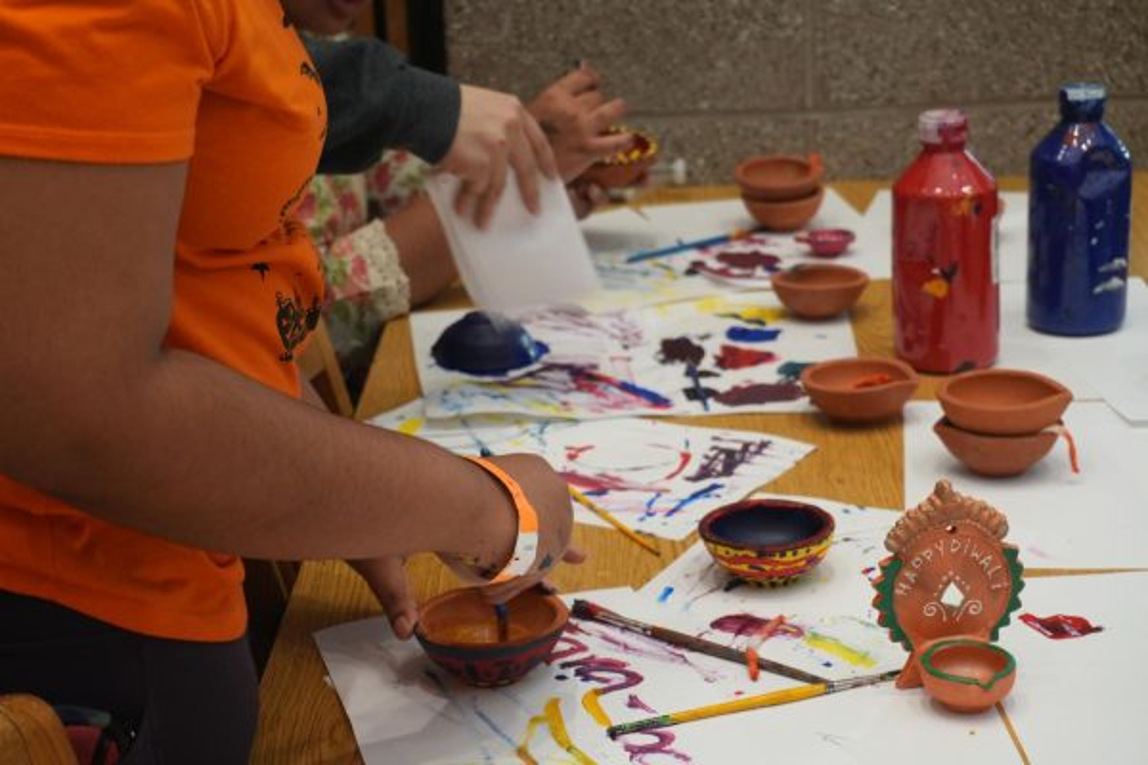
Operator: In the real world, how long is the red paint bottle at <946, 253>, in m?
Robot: 0.206
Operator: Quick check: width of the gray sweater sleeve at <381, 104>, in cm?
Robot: 10.1
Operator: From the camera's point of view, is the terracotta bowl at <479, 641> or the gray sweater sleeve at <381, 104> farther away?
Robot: gray sweater sleeve
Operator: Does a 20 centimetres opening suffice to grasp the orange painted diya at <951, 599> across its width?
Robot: Yes.
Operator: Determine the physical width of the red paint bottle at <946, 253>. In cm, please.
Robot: 7.9
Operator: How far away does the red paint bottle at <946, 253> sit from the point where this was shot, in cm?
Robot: 191.3
